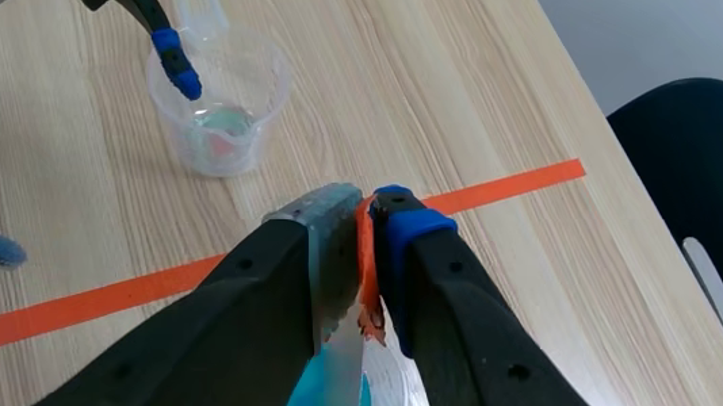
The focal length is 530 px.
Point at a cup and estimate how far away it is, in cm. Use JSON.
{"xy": [255, 75], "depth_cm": 46.8}
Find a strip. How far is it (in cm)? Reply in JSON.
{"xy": [75, 309], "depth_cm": 34.9}
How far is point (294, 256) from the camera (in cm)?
9.6
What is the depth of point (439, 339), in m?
0.08
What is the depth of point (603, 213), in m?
0.52
